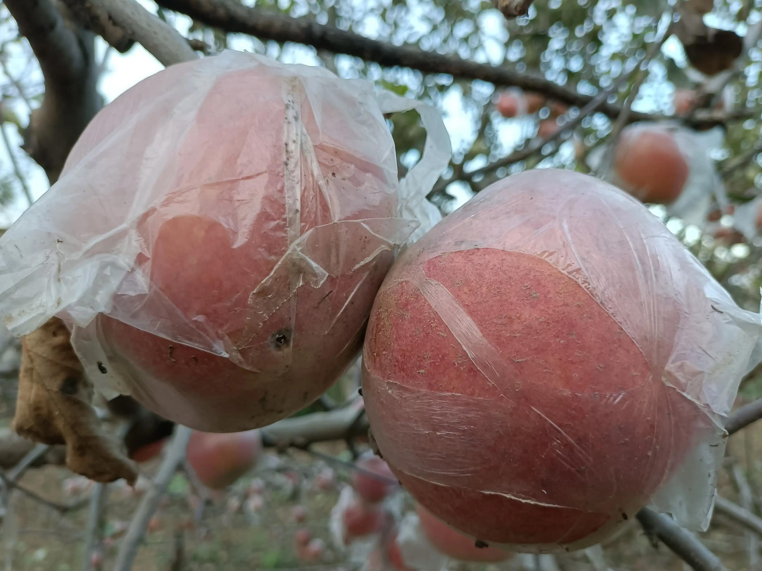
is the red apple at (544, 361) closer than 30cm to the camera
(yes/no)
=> Yes.
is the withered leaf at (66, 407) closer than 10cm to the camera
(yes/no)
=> No.
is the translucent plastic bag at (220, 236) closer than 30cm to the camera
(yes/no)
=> Yes.
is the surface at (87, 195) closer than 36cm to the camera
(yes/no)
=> Yes.
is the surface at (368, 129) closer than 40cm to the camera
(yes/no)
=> Yes.
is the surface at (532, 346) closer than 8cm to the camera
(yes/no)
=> No.
